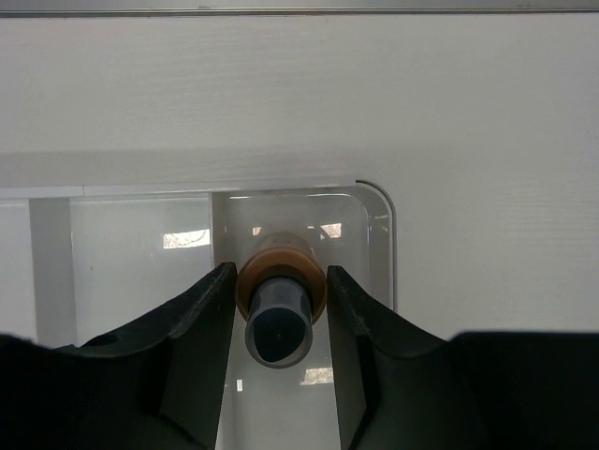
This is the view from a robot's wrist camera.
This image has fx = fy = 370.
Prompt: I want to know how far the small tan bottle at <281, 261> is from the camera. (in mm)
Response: 131 mm

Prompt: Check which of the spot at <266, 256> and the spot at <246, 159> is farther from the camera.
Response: The spot at <246, 159>

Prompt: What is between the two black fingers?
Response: A brown bottle-like object with a grey top

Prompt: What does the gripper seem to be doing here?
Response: Moving a bottle-like object at a tray

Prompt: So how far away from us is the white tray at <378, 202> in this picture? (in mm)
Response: 199 mm

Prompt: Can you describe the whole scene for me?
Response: Two black gripper fingers hold a brown, bottle-like object with a grey, dark-ended top. It is over a shiny white tray with divided compartments, set against a pale, nearly white surface. Bright reflections show on the tray, and a grey strip runs along the top edge of the view.

